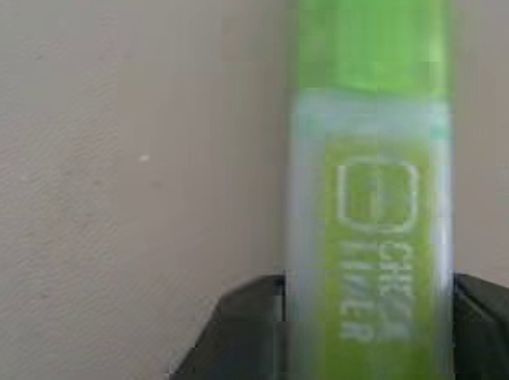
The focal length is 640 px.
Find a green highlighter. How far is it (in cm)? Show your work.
Position in the image: (374, 228)
Opposite edges: (287, 270), (451, 270)
Size in the image = 451 − 287 = 164 px
Physical size ≈ 2.4 cm
Distance from the camera = focal length × physical size / size in the image = 640 × 2.4 / 164 = 9.4 cm
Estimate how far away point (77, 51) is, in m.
0.111
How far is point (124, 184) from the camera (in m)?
0.106
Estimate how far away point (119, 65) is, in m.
0.110
